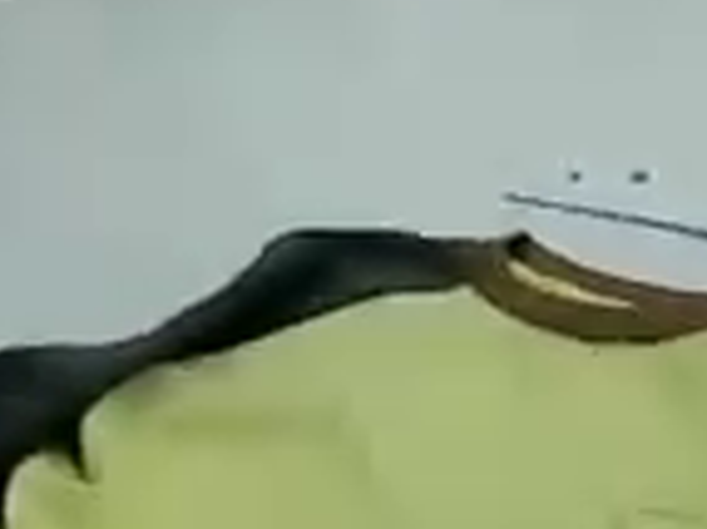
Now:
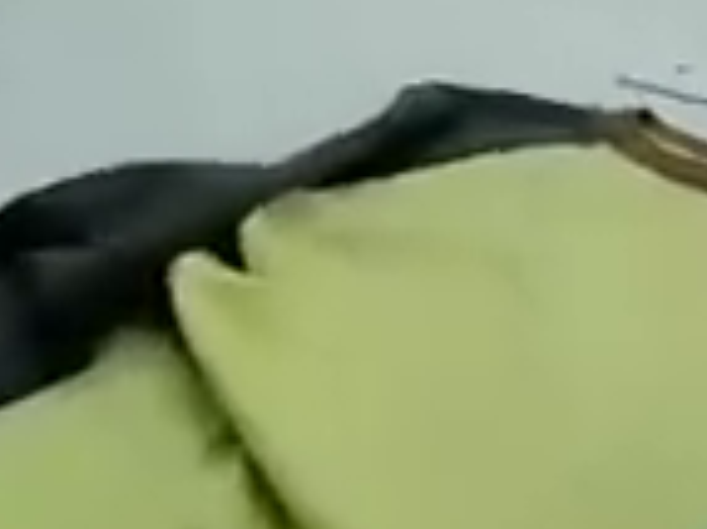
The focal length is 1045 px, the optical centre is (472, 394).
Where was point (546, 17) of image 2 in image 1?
[453, 125]
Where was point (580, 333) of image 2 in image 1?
[396, 521]
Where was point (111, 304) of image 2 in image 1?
out of view
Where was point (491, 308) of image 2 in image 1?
[314, 497]
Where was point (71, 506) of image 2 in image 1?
out of view
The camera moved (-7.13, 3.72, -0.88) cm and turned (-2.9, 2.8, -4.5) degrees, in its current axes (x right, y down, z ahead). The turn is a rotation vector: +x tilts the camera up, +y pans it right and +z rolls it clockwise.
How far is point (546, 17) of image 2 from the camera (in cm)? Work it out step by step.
Match in image 1: (453, 125)
Lens distortion: too large to triangulate
Estimated depth ≈ 60.6 cm
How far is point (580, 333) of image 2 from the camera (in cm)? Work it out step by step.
Match in image 1: (396, 521)
Lens distortion: small
Corrected for the turn = (396, 521) rotated by (2.9, -2.8, 4.5) degrees = (337, 460)
Parallax in x = 337 − 580 = -243 px
Pixels from centre = 337 − 472 = -135 px
Depth = (focal length × move right − pixels from centre × move ahead) / parallax = (1045 × (-7.13) − (-135) × (-0.88)) / (-243) = (-7450.85 − 118.8) / (-243) = -7569.65 / (-243) = 31.2 cm
